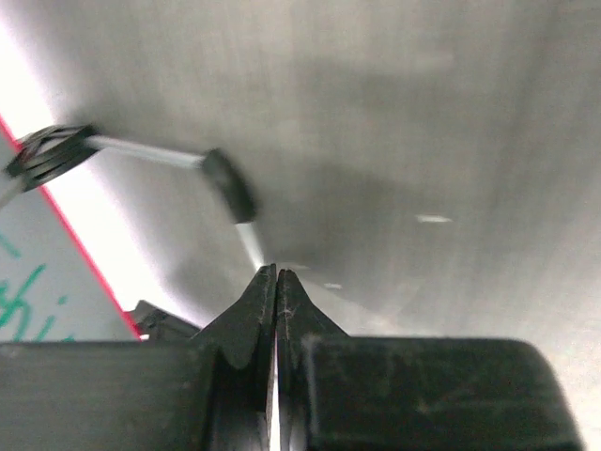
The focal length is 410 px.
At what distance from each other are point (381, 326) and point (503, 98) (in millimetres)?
89

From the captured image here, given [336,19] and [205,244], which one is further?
[205,244]

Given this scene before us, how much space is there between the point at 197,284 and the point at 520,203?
0.194 m

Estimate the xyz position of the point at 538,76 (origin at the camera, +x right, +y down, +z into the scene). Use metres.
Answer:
(0.036, -0.023, 0.064)

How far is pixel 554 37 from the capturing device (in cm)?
5.9

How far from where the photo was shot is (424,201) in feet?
0.305

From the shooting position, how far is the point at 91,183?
23.9 centimetres

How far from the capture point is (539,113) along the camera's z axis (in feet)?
0.219

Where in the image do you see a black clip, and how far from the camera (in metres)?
(49, 158), 0.179 metres

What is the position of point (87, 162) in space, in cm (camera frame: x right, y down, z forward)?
(-11.8, -3.5, 21.9)

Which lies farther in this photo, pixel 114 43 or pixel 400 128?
pixel 114 43

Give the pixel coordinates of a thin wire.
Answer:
(152, 153)

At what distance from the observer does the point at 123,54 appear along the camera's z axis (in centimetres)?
13.3

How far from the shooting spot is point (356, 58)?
0.267 ft

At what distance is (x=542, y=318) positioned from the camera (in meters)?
0.093

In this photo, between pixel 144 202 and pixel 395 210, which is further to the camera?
pixel 144 202

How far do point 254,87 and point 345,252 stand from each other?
55 millimetres

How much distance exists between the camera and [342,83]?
8.8 cm

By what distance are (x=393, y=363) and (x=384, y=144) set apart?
0.065 meters
